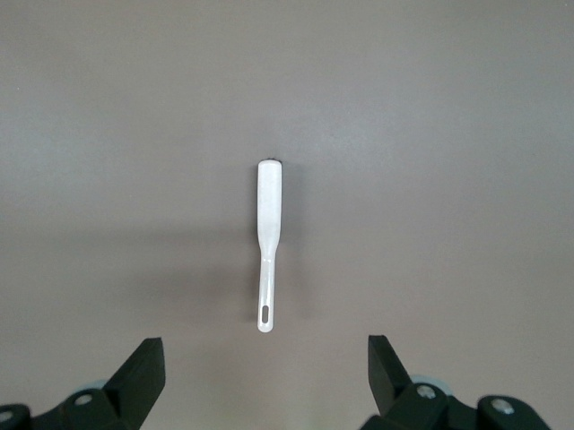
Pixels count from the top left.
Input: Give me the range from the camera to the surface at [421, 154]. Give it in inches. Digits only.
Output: 23.7
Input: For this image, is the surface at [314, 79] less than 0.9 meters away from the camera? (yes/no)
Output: Yes
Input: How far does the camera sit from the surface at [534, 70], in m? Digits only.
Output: 0.587
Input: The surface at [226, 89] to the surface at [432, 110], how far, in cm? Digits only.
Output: 35.5
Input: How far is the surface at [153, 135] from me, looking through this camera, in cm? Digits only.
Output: 59.5
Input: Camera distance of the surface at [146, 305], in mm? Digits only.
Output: 633
